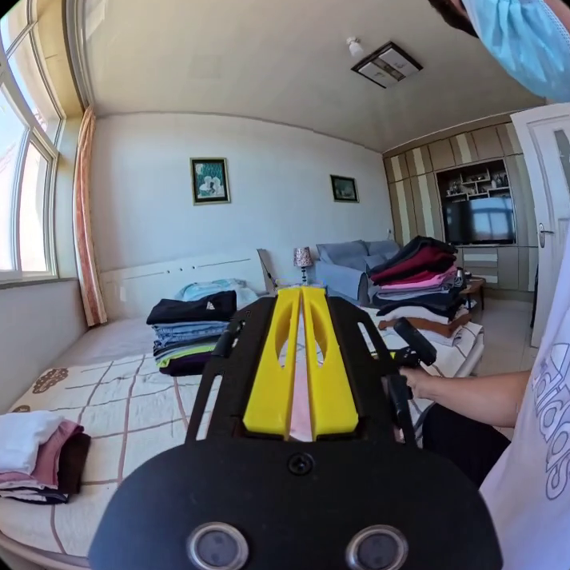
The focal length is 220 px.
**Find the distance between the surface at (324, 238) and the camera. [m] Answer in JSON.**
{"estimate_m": 3.254}

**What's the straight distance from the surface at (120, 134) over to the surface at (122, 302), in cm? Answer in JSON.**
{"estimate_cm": 205.3}

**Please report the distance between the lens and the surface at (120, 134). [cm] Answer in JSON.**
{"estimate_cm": 194.9}

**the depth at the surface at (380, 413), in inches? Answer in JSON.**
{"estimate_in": 2.4}

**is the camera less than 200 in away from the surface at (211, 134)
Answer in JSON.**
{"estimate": true}

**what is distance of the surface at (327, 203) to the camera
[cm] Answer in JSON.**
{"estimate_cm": 327.6}

